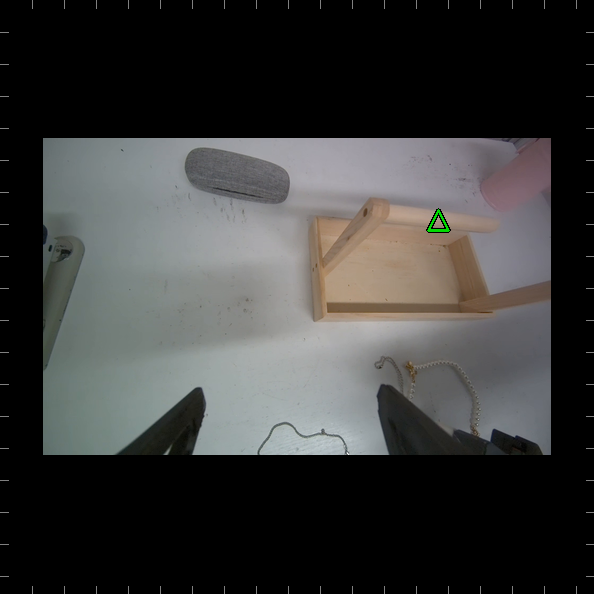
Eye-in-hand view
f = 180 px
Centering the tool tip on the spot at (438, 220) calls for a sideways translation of 135 millimeters right.
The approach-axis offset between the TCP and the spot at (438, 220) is 115 millimeters.
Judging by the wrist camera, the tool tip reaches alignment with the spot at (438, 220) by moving up.
